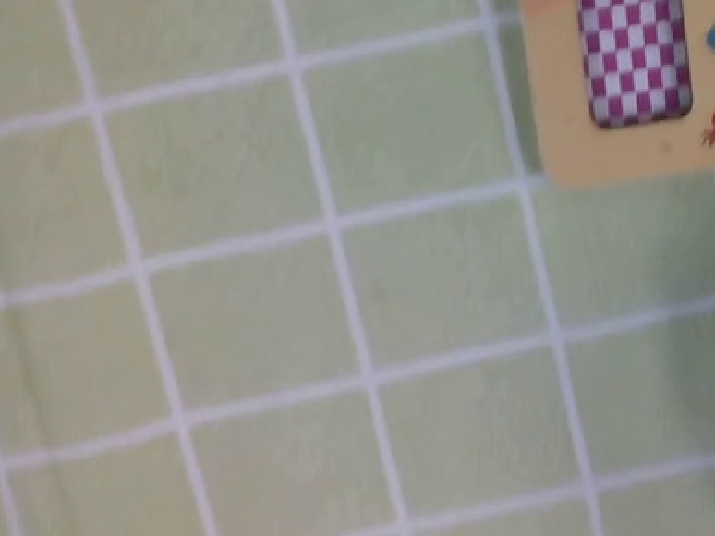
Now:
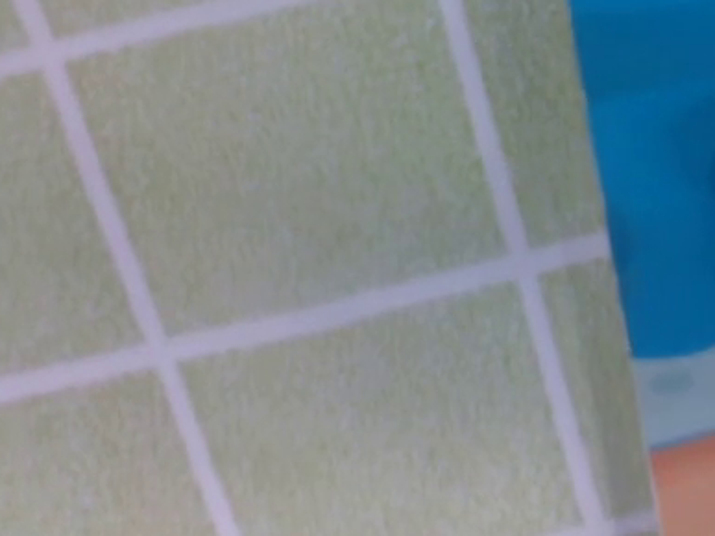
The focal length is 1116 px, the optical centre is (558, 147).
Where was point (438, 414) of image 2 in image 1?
out of view
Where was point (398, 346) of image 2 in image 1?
out of view
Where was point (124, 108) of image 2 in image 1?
out of view
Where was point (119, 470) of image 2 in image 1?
out of view
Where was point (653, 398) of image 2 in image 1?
out of view
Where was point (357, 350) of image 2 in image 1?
out of view
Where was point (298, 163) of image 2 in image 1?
out of view
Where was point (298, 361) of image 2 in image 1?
out of view
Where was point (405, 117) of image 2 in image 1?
out of view
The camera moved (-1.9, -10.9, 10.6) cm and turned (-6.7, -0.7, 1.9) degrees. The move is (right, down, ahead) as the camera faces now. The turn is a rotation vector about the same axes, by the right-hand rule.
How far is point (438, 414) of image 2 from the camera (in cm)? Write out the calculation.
Match in image 1: out of view, so can't triangulate
Estimated depth ~ 14.0 cm
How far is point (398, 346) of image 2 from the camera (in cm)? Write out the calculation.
Match in image 1: out of view, so can't triangulate
Estimated depth ~ 13.8 cm
